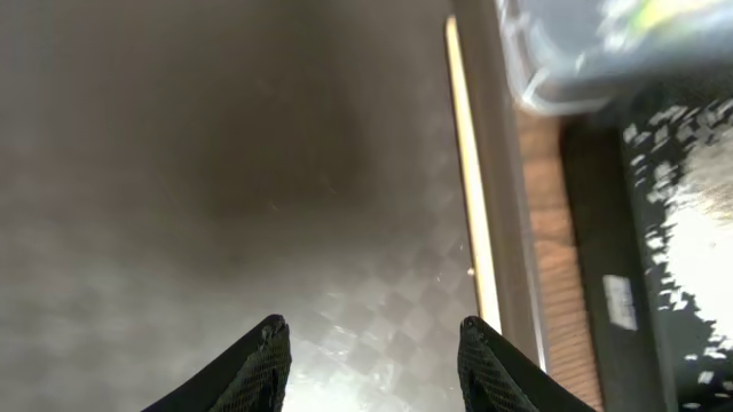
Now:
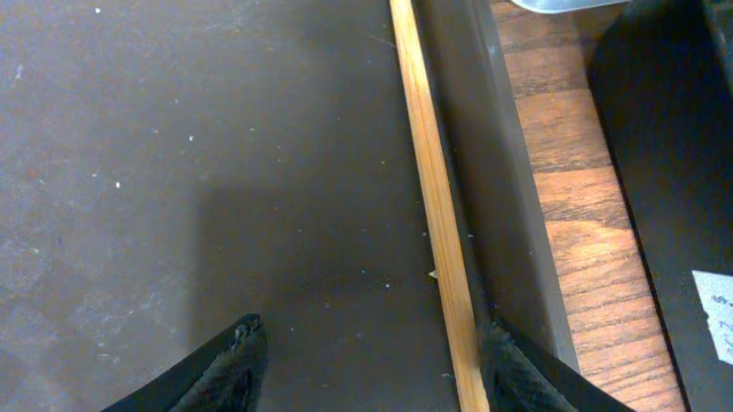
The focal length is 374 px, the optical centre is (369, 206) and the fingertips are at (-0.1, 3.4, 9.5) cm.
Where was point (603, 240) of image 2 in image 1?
[558, 253]
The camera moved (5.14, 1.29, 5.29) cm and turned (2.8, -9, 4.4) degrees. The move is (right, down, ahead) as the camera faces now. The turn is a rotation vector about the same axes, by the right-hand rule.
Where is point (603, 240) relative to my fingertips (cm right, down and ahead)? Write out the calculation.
Same point in image 1: (558, 253)
Lens distortion: small
Corrected for the turn = (558, 253) rotated by (-2.8, 9, -4.4) degrees = (645, 259)
Disparity in x = 645 - 603 = 42 px
Pixels from centre = 645 - 369 = 276 px
Depth = (focal length * move right - pixels from centre * move ahead) / disparity = (374 * 5.14 - 276 * 5.29) / 42 = (1922.36 - 1460.04) / 42 = 462.32 / 42 = 11.0 cm
Right of the camera = (x - centre x) * depth / focal length = (603 - 369) * 11.0 / 374 = 6.9 cm
Down from the camera = (y - centre y) * depth / focal length = (240 - 206) * 11.0 / 374 = 1.0 cm
Offset = (right, down, depth) - fingertips = (6.9, 1.0, 11.0) - (-0.1, 3.4, 9.5) = (7.0, -2.4, 1.5) cm
Between the fingers? no
